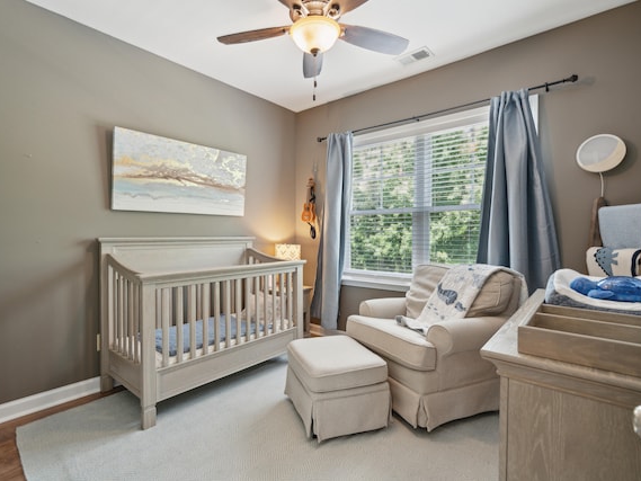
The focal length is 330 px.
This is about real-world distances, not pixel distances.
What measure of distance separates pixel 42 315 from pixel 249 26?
2.35 m

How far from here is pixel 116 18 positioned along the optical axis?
2151 millimetres

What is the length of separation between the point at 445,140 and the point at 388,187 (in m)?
0.66

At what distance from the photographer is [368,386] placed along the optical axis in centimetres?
180

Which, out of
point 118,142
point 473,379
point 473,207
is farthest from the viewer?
point 473,207

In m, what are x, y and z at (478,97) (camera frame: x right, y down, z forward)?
(1.26, -1.14, 2.67)

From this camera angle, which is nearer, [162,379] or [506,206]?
[162,379]

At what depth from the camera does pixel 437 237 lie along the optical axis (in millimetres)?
2964

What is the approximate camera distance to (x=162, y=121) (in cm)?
263

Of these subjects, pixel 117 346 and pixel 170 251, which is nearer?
pixel 117 346

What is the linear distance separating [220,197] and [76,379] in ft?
5.70

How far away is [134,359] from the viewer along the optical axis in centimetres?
196

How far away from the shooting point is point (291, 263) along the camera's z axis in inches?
110

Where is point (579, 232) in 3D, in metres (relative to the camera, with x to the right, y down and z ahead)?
(1.73, -0.05, 2.26)

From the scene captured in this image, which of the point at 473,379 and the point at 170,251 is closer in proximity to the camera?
the point at 473,379

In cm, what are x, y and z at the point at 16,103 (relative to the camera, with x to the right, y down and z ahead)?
(-185, -84, 194)

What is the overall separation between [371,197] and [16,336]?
2953mm

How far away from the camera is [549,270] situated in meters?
2.29

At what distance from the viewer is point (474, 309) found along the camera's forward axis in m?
2.06

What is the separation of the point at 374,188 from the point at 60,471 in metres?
3.02

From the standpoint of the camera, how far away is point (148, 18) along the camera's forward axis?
7.06 ft

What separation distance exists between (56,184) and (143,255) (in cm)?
71

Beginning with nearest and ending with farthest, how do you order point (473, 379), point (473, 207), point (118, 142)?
point (473, 379)
point (118, 142)
point (473, 207)
